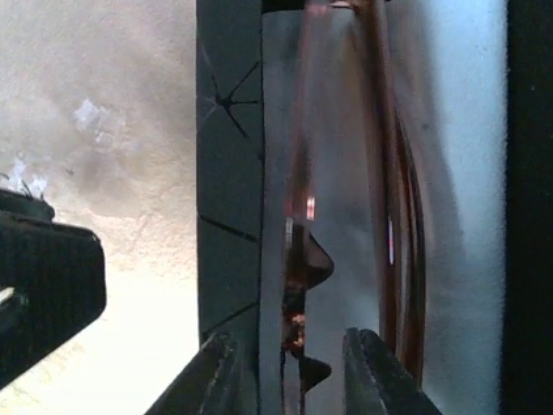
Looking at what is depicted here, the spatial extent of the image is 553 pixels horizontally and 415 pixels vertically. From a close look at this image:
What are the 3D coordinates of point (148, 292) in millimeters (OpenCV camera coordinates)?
(-37, 24, 149)

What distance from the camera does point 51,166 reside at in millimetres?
158

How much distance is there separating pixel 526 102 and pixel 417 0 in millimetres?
33

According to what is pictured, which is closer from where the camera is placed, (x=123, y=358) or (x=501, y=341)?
(x=501, y=341)

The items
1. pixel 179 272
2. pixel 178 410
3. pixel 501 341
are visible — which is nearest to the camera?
pixel 178 410

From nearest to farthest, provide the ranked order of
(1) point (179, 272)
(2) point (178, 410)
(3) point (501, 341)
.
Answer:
(2) point (178, 410) → (3) point (501, 341) → (1) point (179, 272)

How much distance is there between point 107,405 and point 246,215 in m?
0.085

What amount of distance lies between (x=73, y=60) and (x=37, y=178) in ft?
0.125

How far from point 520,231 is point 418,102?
0.034 m

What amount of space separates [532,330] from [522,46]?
0.172 ft

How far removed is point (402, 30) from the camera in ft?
0.358

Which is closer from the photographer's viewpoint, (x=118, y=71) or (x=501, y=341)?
(x=501, y=341)

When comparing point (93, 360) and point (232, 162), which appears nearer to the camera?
point (232, 162)

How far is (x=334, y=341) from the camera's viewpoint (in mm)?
112

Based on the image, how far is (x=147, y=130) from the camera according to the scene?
0.148 meters

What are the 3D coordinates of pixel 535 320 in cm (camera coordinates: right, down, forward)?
(4.7, 2.0, 9.3)

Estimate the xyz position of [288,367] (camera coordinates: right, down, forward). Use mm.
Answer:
(2, 32, 105)

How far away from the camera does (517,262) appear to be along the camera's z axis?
96mm

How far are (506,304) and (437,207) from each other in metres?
0.023

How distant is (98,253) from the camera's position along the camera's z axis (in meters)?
0.097

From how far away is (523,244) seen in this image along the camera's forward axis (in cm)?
9.4

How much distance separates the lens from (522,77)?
92 millimetres

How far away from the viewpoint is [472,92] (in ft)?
0.325
